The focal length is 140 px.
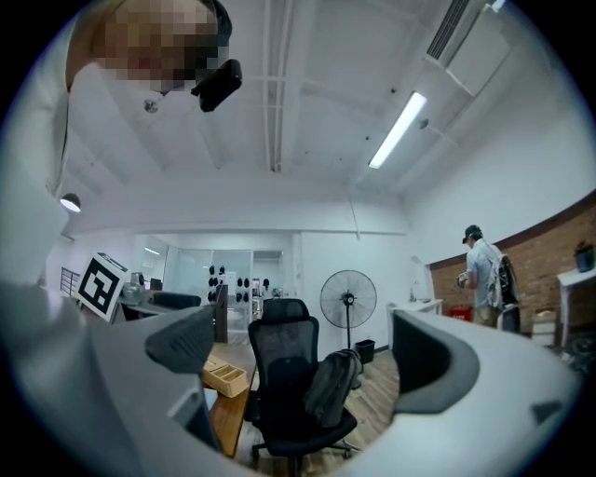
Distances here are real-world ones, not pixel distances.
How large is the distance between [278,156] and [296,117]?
0.772 m

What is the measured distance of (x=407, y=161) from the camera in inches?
81.94

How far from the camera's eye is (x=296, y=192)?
2550mm

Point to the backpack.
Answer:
[332,384]

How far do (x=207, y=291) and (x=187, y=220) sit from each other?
7.987 ft

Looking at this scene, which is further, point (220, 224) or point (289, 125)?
point (220, 224)

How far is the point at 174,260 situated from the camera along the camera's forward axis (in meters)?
3.563

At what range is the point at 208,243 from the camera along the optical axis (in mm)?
3946

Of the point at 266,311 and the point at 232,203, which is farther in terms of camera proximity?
the point at 232,203

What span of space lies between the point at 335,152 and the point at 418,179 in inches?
74.56

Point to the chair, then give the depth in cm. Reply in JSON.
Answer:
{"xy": [279, 350], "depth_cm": 83.8}

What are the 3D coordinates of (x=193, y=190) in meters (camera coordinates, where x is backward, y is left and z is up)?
(-2.300, 2.073, 0.975)

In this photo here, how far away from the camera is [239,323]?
11.433 ft

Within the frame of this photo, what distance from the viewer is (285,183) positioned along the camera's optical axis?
2585 millimetres

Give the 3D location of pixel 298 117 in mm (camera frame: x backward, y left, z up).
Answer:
(-1733, 7, 1848)

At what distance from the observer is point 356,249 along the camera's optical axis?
7.819 feet

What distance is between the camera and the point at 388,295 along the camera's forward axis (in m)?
2.183

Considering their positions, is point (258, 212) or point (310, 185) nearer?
point (258, 212)

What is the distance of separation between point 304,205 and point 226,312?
2234 millimetres
